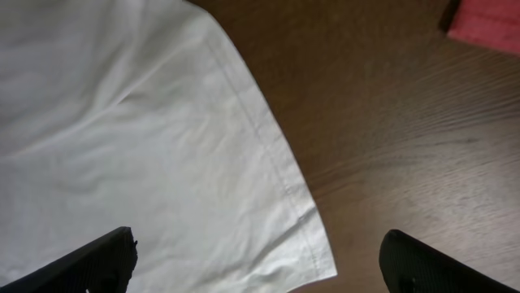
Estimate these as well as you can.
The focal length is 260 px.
required lateral move for the white fabric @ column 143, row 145: Left
the white fabric distance to camera: 26 centimeters
